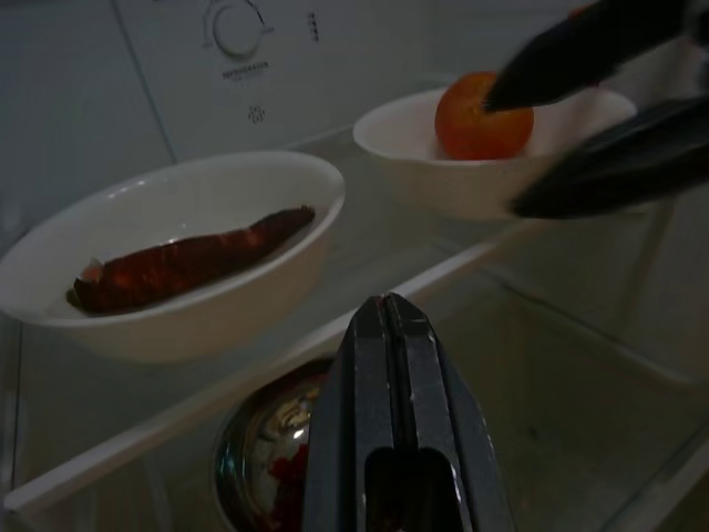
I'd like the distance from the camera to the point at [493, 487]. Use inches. 2.5 inches
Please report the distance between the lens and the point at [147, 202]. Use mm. 267 millimetres
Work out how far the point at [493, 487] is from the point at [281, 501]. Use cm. 33.9 centimetres
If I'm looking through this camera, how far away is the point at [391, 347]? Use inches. 3.3 inches
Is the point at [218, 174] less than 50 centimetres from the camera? Yes
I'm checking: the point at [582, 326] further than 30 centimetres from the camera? Yes
